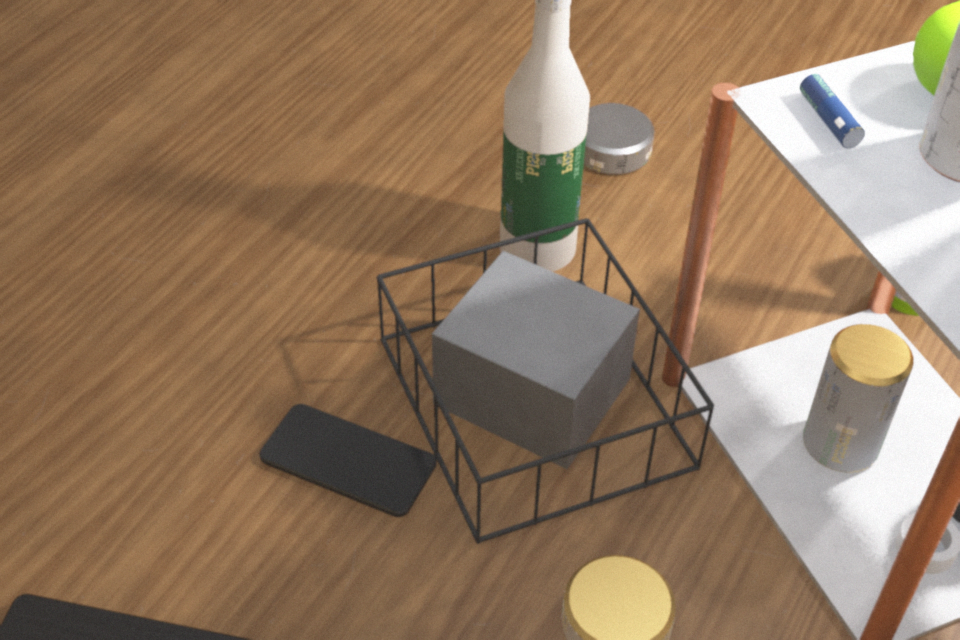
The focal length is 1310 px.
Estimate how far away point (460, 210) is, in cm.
133.9
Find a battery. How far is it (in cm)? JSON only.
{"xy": [832, 110], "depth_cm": 91.3}
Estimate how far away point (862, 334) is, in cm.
105.4
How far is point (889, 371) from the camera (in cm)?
102.8
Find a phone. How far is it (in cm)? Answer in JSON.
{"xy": [349, 459], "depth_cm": 111.2}
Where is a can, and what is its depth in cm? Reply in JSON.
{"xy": [857, 397], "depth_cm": 103.8}
